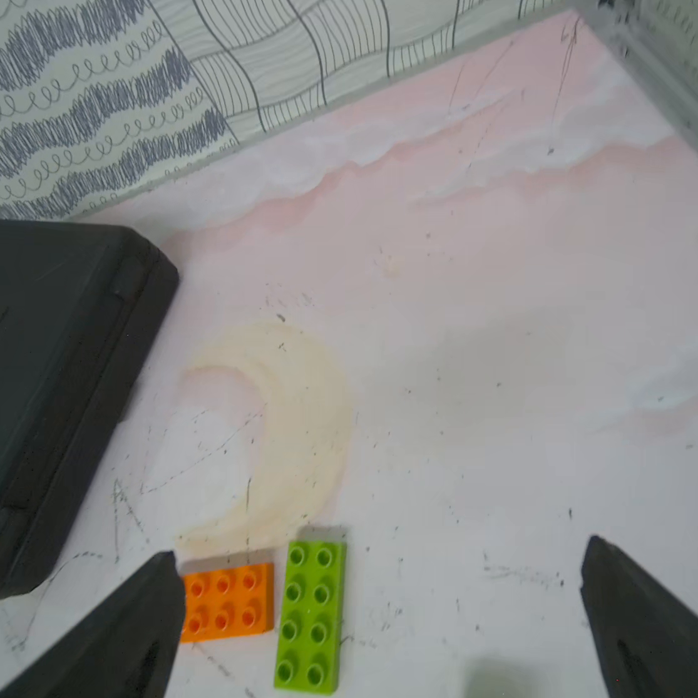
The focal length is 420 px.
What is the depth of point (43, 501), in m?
0.259
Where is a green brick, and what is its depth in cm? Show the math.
Location: (312, 605)
Edge pixels: (281, 615), (341, 619)
Size in the image = √((341 − 281)² + (619 − 615)²) = 60 px
Physical size ≈ 3.3 cm
Distance from the camera = focal length × physical size / size in the image = 420 × 3.3 / 60 = 23.1 cm
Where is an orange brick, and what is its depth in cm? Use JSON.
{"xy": [228, 608], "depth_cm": 23.1}
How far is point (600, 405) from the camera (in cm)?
23.6
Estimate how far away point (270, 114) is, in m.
0.421
